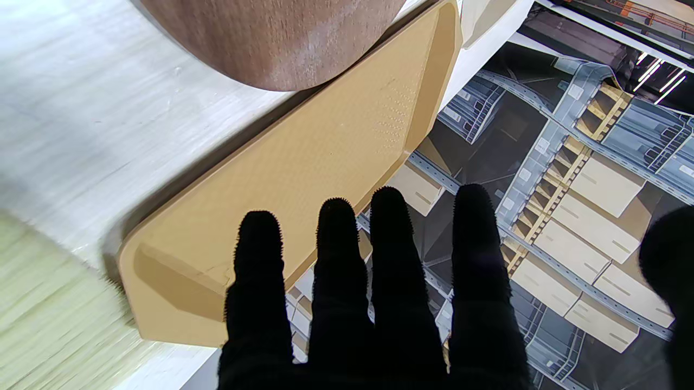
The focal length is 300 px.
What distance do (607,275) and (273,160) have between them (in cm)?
73.1

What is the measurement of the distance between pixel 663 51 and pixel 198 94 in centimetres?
154.6

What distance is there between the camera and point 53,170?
0.115 metres

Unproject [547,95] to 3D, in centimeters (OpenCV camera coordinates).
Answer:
(50.7, -25.7, 76.9)

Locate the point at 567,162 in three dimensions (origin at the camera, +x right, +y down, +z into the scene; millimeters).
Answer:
(510, -74, 702)

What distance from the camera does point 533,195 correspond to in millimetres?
673

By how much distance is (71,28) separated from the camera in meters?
0.096

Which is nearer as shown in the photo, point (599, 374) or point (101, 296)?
point (101, 296)

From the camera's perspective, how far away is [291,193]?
0.276 meters

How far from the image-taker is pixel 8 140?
99 millimetres

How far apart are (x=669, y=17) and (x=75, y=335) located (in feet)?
6.487

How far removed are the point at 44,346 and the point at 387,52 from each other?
11.67 inches

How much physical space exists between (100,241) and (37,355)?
0.207ft

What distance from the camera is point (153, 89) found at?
12.8 centimetres

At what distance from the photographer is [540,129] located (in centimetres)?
73.3

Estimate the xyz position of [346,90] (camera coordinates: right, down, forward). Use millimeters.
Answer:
(-6, -84, 242)

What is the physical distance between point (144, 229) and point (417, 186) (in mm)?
583

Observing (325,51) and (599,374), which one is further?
(599,374)

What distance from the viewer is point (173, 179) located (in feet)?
0.531

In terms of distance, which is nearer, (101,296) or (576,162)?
(101,296)

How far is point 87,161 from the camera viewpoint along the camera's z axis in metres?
0.123

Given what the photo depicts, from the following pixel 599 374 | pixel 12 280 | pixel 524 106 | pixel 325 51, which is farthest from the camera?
pixel 524 106

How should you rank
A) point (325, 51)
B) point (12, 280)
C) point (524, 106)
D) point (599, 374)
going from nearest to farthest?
1. point (12, 280)
2. point (325, 51)
3. point (599, 374)
4. point (524, 106)
